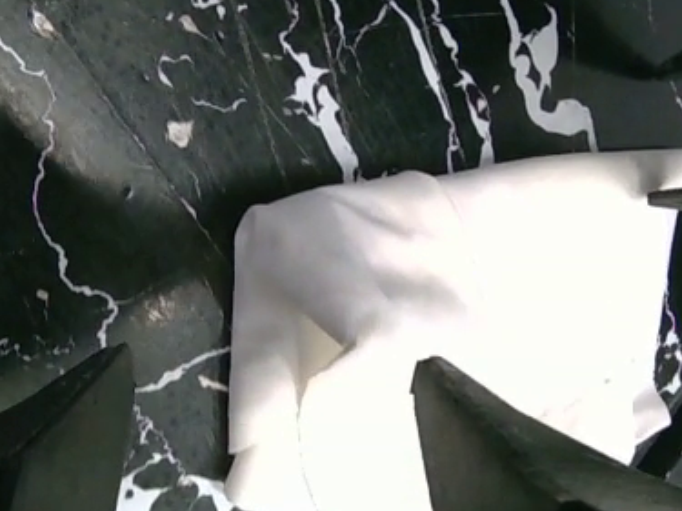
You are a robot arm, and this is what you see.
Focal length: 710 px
| depth margin the surface at column 404, row 159 over the surface at column 19, row 415 | 10.2 centimeters. |
| depth margin the surface at column 513, row 4 over the surface at column 231, row 364 | 3.1 centimeters. |
| depth margin the surface at column 550, row 270 over the underwear @ column 466, row 326 | 3.6 centimeters. |
| the surface at column 275, row 293 depth estimate | 17.0 centimeters. |
| Distance (the underwear @ column 466, row 326, the surface at column 404, row 159) | 5.0 centimeters. |
